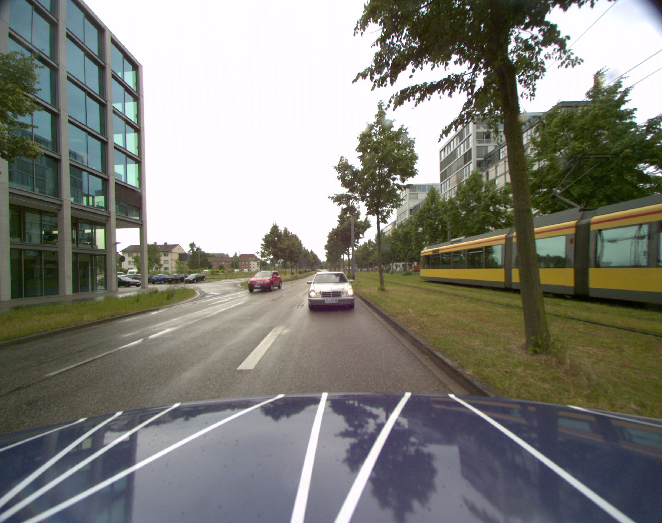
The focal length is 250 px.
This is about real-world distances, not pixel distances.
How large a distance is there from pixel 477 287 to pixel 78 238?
32.8 m

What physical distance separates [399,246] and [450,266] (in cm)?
2895

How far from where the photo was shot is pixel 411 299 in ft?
36.8

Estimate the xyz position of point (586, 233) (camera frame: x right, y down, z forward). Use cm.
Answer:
(875, -95, 867)

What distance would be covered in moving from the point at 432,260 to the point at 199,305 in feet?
60.0

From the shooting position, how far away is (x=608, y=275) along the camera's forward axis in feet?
26.0

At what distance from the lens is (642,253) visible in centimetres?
726

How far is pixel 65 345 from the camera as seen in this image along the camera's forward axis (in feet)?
19.3

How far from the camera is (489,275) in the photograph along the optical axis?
13590 millimetres

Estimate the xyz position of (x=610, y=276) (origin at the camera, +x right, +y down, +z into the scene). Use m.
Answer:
(8.74, 0.47, 7.87)

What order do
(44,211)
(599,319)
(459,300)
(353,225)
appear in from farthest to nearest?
(353,225)
(44,211)
(459,300)
(599,319)

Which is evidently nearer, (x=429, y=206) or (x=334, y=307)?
(x=334, y=307)

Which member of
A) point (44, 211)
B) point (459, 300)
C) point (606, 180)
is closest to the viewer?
point (459, 300)

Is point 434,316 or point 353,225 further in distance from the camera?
point 353,225

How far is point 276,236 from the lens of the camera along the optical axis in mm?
42901

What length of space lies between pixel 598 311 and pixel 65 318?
59.0 ft

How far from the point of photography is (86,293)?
21973mm

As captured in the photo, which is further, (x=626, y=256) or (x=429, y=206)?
(x=429, y=206)

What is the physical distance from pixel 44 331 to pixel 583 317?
49.9ft

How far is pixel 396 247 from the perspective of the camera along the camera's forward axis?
169ft

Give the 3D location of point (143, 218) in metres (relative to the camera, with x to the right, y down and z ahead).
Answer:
(-20.70, -4.74, 26.83)

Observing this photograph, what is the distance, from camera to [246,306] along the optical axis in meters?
11.6

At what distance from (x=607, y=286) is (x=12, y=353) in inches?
641
